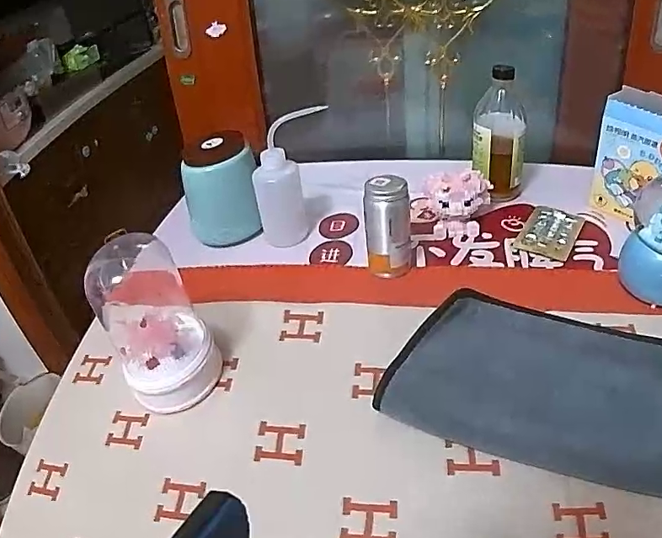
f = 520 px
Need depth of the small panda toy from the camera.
I'd need a view that shows the small panda toy, and this one doesn't.

Of the point at (x=328, y=71) and the blue box, which is a longer way from the camera?
the point at (x=328, y=71)

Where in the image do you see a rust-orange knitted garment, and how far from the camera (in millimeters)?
I can't see the rust-orange knitted garment here.

Give a pixel on a bottle, and its distance along the optical axis in millimeters.
(x=500, y=134), 662 millimeters

